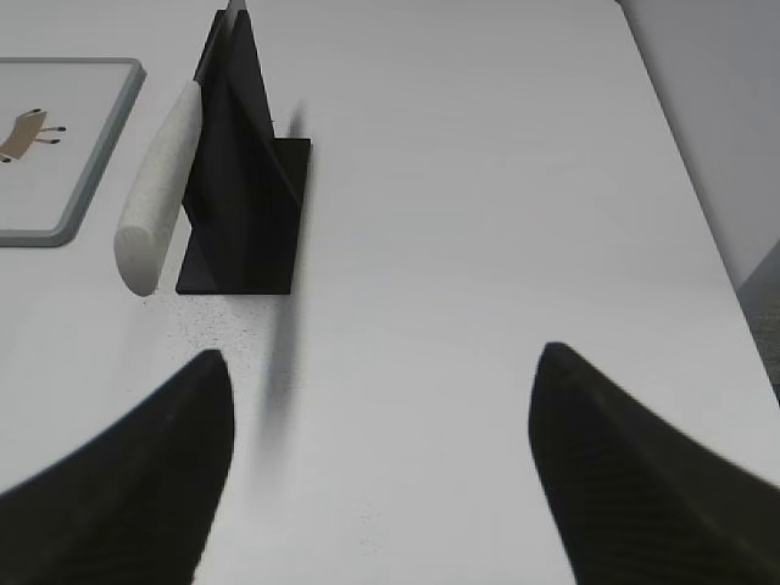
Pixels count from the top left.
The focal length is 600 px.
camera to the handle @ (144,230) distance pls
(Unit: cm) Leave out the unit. 25.4
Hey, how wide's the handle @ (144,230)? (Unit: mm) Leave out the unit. 22
